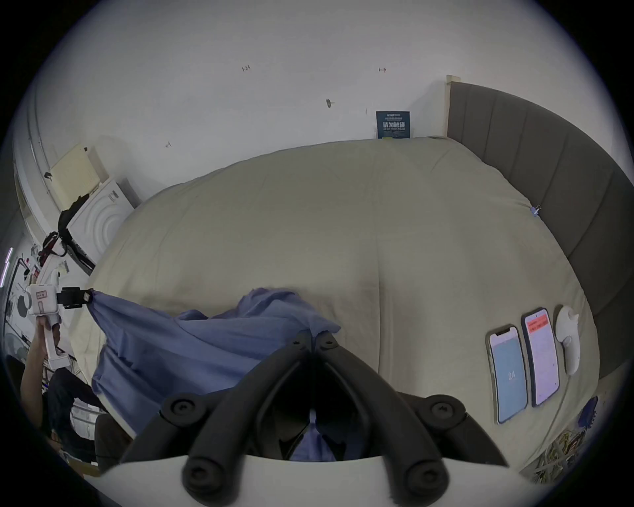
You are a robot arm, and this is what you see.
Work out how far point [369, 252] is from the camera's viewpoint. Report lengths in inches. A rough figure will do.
about 12in
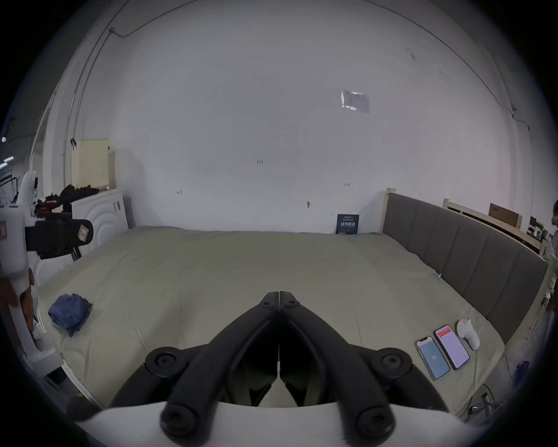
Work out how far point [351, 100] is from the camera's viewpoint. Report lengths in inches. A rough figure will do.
about 35in
